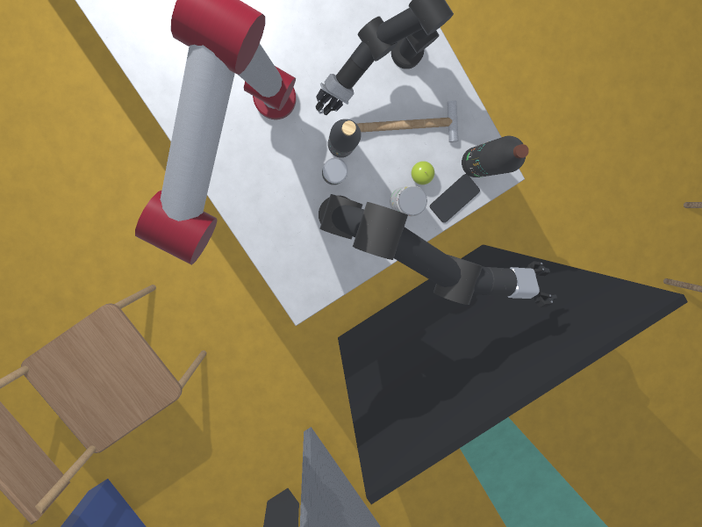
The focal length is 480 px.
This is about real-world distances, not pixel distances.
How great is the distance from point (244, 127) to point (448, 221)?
64.0 centimetres

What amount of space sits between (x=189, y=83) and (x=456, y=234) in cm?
176.3

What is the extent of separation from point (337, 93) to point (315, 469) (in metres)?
1.52

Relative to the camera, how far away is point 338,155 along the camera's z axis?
1303 millimetres

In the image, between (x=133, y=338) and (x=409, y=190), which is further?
(x=133, y=338)

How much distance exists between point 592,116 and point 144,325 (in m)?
2.30

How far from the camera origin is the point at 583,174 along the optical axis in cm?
228.2

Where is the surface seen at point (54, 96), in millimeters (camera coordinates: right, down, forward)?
(-1267, -715, 2059)

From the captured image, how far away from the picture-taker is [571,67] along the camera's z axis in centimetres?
221.4

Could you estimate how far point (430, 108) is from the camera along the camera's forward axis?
4.480ft

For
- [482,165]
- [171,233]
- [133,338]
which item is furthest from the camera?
[133,338]

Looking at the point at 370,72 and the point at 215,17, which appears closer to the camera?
the point at 215,17

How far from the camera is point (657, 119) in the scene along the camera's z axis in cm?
227.7

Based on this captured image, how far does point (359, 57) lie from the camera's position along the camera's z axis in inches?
45.19

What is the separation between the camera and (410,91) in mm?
1355

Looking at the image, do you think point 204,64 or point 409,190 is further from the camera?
point 409,190

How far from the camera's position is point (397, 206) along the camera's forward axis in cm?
128.1

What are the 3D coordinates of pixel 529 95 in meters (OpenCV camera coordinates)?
(0.822, -0.773, 2.215)

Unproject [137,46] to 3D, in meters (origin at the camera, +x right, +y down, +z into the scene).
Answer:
(-0.571, -0.578, 1.286)

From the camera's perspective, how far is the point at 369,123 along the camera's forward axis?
4.385ft

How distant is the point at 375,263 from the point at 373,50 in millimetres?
572

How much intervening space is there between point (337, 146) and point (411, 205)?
9.74 inches

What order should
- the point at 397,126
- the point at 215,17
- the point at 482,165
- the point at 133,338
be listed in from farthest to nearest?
the point at 133,338 → the point at 397,126 → the point at 482,165 → the point at 215,17
